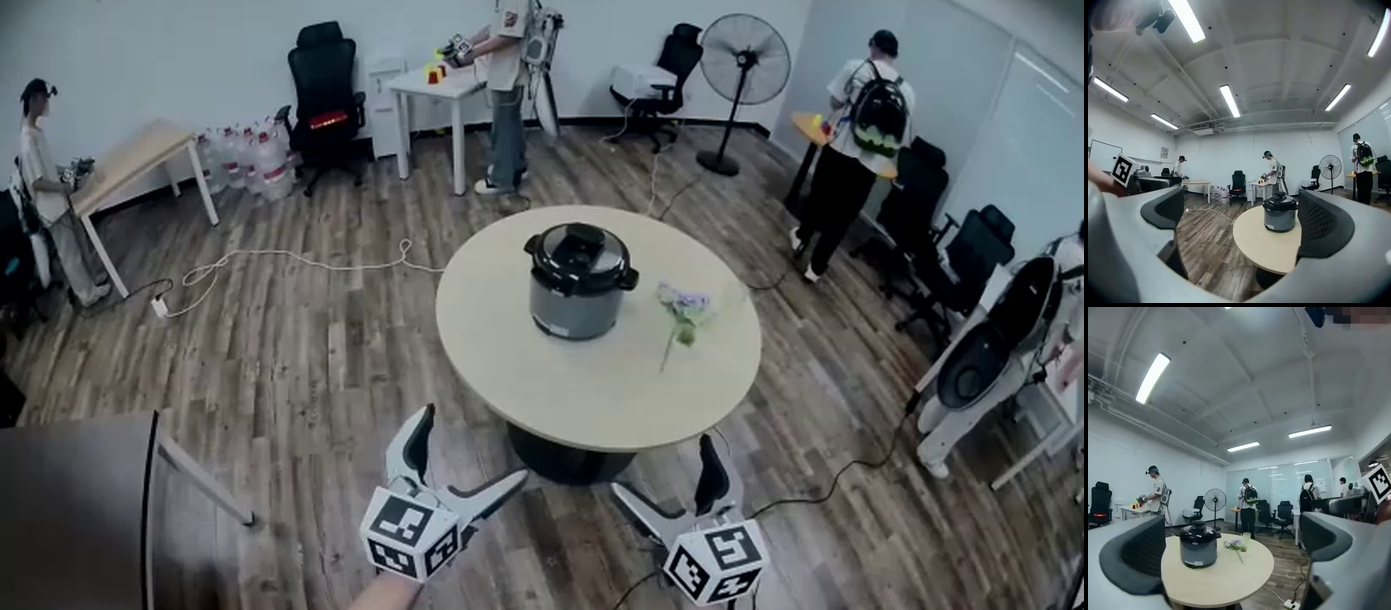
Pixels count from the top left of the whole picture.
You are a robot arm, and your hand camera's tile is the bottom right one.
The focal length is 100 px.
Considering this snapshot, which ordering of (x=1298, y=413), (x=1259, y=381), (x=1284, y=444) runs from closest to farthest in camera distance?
(x=1259, y=381)
(x=1298, y=413)
(x=1284, y=444)

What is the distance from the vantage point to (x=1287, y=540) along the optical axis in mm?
2246

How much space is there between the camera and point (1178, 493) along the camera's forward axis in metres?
3.23

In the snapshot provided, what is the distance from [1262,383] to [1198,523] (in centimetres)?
311.1

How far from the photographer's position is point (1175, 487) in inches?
126.85

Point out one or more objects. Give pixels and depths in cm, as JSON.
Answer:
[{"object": "cooker", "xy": [1197, 547], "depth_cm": 47.8}]

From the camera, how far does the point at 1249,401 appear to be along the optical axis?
118.72 inches

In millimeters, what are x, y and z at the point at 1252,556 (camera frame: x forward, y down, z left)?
(627, 781, -104)

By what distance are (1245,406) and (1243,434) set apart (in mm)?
1192

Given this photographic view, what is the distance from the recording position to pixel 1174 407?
117.16 inches

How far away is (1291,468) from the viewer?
3869mm

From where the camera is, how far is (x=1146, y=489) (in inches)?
92.69

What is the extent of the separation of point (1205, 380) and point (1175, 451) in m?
2.57

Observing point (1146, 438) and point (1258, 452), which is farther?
point (1258, 452)

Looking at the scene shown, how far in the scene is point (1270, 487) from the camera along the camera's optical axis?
13.220ft

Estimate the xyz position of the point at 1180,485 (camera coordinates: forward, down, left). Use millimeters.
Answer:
(3392, 941, 2116)

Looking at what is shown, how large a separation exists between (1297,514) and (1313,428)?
2.44 metres

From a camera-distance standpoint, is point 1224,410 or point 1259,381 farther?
point 1224,410
